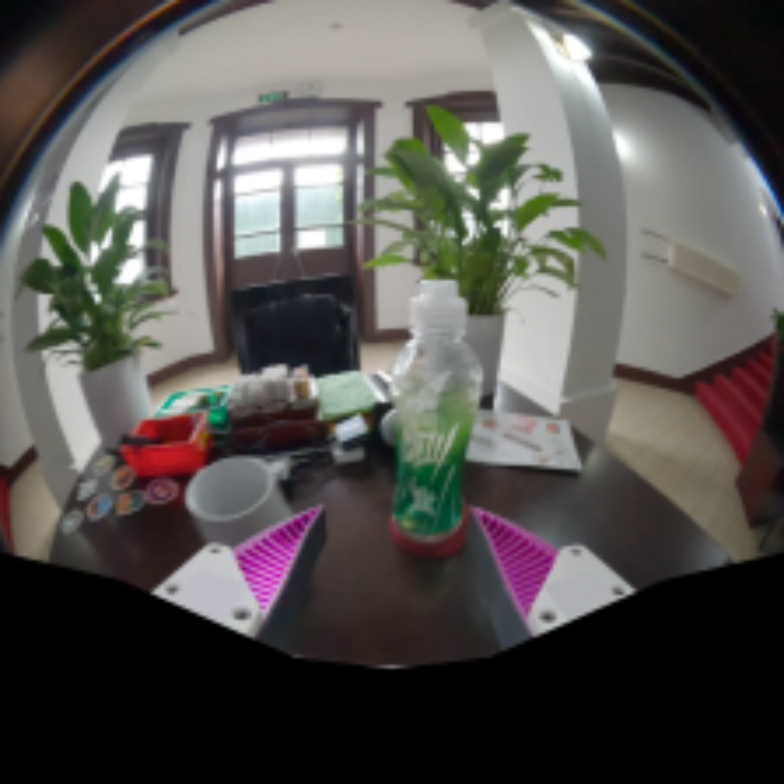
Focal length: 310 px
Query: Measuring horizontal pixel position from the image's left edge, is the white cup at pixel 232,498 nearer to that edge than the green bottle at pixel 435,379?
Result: yes
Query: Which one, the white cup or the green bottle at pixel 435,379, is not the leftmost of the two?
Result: the green bottle
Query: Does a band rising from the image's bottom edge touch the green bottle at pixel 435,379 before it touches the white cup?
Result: no
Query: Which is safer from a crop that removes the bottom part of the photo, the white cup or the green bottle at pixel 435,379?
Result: the green bottle
